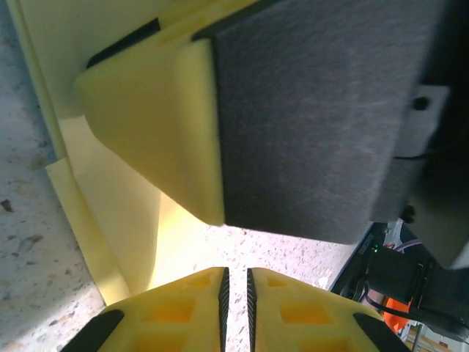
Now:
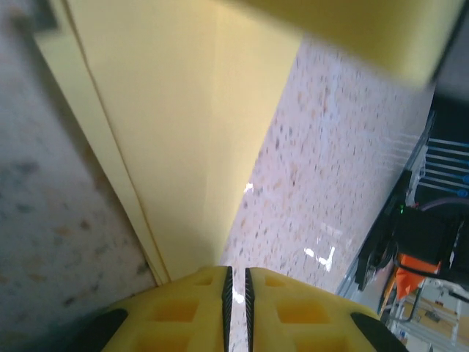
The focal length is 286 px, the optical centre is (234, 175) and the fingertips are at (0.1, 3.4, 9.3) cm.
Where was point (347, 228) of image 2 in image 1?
[312, 267]
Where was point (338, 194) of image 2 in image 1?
[298, 239]
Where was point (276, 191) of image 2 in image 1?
[227, 239]
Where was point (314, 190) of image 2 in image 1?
[269, 237]
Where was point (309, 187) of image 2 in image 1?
[263, 235]
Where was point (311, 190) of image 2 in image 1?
[265, 237]
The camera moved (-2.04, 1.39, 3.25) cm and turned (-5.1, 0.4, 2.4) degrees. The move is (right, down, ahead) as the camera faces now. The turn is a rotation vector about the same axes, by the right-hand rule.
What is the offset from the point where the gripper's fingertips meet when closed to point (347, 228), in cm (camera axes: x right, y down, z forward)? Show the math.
Same point in image 1: (312, 267)
Lens distortion: small
Corrected for the turn = (312, 267) rotated by (5.1, -0.4, -2.4) degrees = (311, 236)
Disparity in x = 311 - 347 = -36 px
Pixels from centre = 311 - 234 = 77 px
Depth = (focal length * move right - pixels from centre * move ahead) / disparity = (286 * (-2.04) - 77 * 3.25) / (-36) = (-583.44 - 250.25) / (-36) = -833.69 / (-36) = 23.2 cm
Right of the camera = (x - centre x) * depth / focal length = (347 - 234) * 23.2 / 286 = 9.2 cm
Down from the camera = (y - centre y) * depth / focal length = (228 - 175) * 23.2 / 286 = 4.3 cm
From the fingertips = (right, down, depth) - fingertips = (9.2, 4.3, 23.2) - (0.1, 3.4, 9.3) = (9.1, 0.9, 13.9) cm
Is that point where the fingertips would close? no
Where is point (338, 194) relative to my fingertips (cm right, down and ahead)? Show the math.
Same point in image 1: (298, 239)
Lens distortion: small
Corrected for the turn = (298, 239) rotated by (5.1, -0.4, -2.4) degrees = (297, 210)
Disparity in x = 297 - 338 = -41 px
Pixels from centre = 297 - 234 = 63 px
Depth = (focal length * move right - pixels from centre * move ahead) / disparity = (286 * (-2.04) - 63 * 3.25) / (-41) = (-583.44 - 204.75) / (-41) = -788.19 / (-41) = 19.2 cm
Right of the camera = (x - centre x) * depth / focal length = (338 - 234) * 19.2 / 286 = 7.0 cm
Down from the camera = (y - centre y) * depth / focal length = (194 - 175) * 19.2 / 286 = 1.3 cm
From the fingertips = (right, down, depth) - fingertips = (7.0, 1.3, 19.2) - (0.1, 3.4, 9.3) = (6.9, -2.1, 9.9) cm
Is that point where the fingertips would close? no
